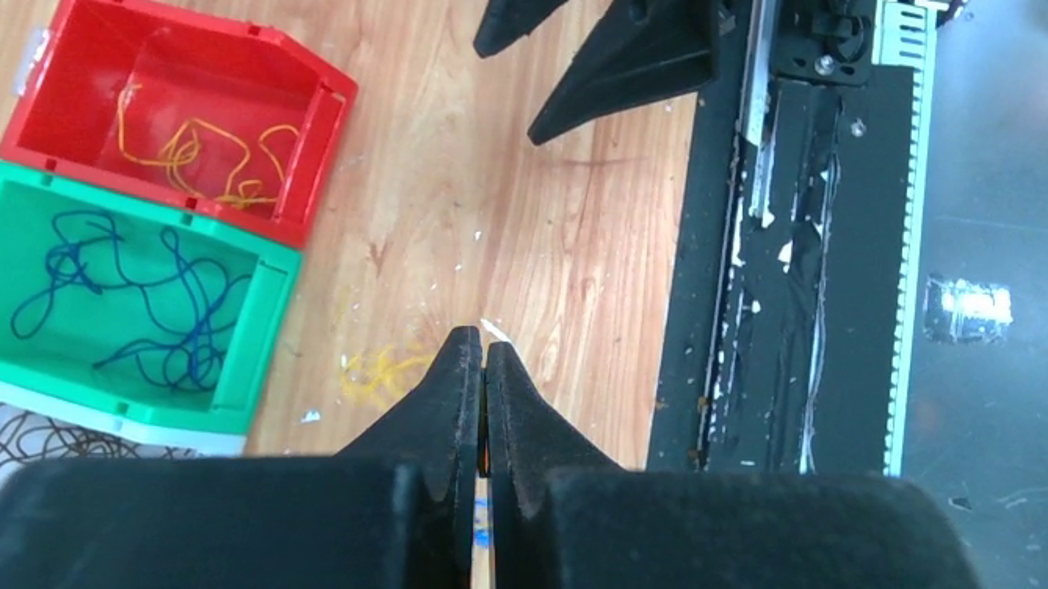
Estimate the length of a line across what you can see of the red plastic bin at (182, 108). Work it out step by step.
Actual size ≈ 18.4 cm
Edges: (35, 62), (335, 153)
Apparent size = √((335 − 35)² + (153 − 62)²) = 313 px
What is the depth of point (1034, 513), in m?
0.442
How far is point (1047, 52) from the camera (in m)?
0.491
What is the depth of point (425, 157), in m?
0.479
